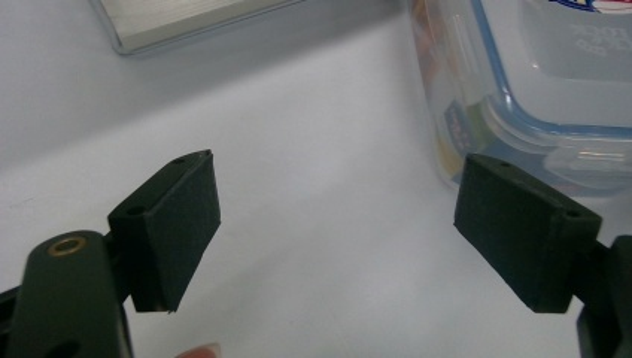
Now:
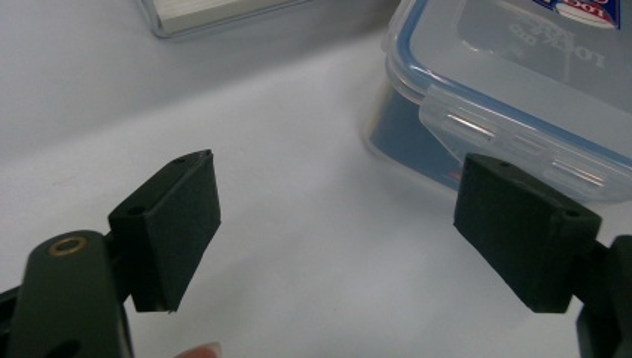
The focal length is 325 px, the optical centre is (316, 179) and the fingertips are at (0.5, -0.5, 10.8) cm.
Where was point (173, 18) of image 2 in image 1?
[133, 35]
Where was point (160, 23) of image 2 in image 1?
[119, 41]
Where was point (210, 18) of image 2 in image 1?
[172, 33]
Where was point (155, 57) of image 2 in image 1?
[118, 74]
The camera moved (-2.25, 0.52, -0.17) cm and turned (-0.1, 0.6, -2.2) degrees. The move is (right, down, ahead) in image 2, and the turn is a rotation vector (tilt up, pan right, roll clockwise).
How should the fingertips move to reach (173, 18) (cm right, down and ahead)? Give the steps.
In image 1: (133, 35)
Lens distortion: small
Corrected for the turn = (133, 35) rotated by (0.1, -0.6, 2.2) degrees = (134, 26)
Parallax in x = 134 - 173 = -39 px
Pixels from centre = 134 - 316 = -182 px
Depth = (focal length * move right - pixels from centre * move ahead) / parallax = (325 * (-2.25) - (-182) * (-0.17)) / (-39) = (-731.25 - 30.94) / (-39) = -762.19 / (-39) = 19.5 cm
Right of the camera ≈ -8.7 cm
Down from the camera ≈ -9.8 cm
From the fingertips = (right, down, depth) - fingertips = (-8.7, -9.8, 19.5) - (0.5, -0.5, 10.8) = (-9.2, -9.3, 8.7) cm
Is that point where the fingertips would close? no
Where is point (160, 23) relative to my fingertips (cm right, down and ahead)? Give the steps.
In image 1: (119, 41)
Lens distortion: small
Corrected for the turn = (119, 41) rotated by (0.1, -0.6, 2.2) degrees = (120, 32)
Parallax in x = 120 - 160 = -40 px
Pixels from centre = 120 - 316 = -196 px
Depth = (focal length * move right - pixels from centre * move ahead) / parallax = (325 * (-2.25) - (-196) * (-0.17)) / (-40) = (-731.25 - 33.32) / (-40) = -764.57 / (-40) = 19.1 cm
Right of the camera ≈ -9.3 cm
Down from the camera ≈ -9.3 cm
From the fingertips = (right, down, depth) - fingertips = (-9.3, -9.3, 19.1) - (0.5, -0.5, 10.8) = (-9.8, -8.8, 8.3) cm
Is that point where the fingertips would close? no
